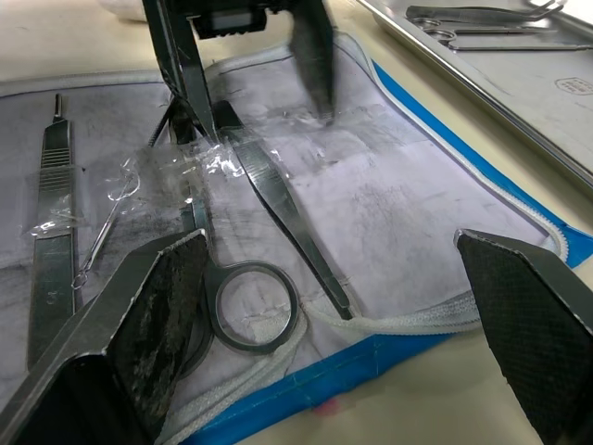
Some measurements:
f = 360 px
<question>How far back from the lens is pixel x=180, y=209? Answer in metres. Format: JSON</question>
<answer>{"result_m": 0.117}</answer>
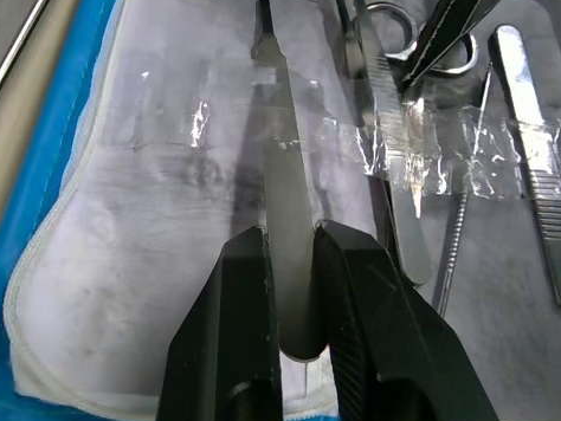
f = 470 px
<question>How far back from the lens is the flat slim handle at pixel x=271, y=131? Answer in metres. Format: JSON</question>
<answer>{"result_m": 0.125}</answer>
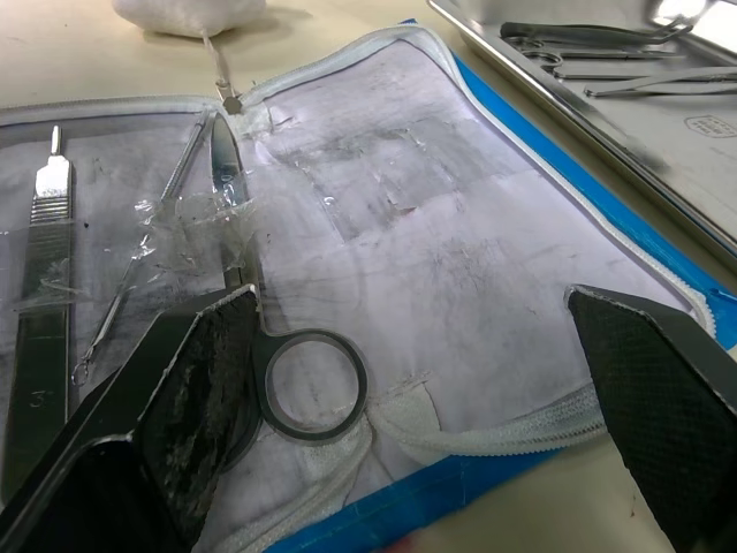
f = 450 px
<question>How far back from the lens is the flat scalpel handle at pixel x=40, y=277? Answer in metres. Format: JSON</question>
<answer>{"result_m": 0.105}</answer>
